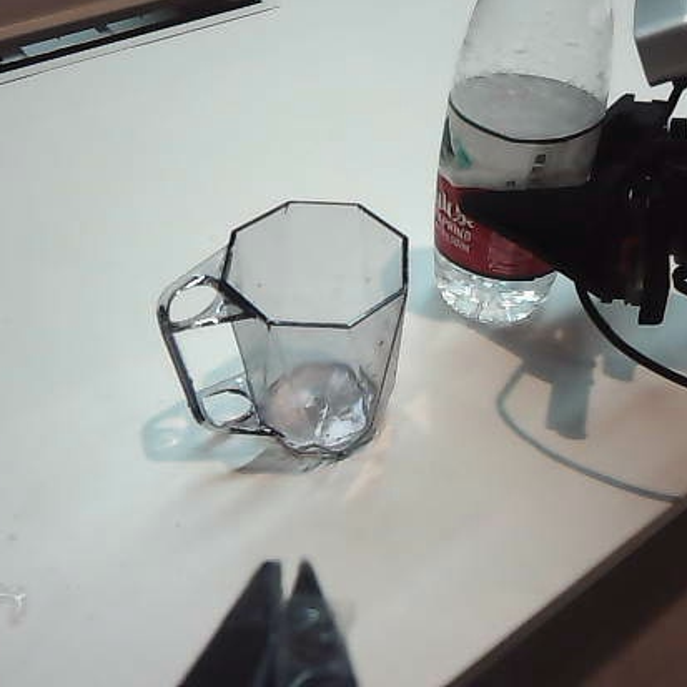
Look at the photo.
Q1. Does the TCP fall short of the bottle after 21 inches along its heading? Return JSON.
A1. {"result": false}

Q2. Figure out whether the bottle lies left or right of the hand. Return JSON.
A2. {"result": "right"}

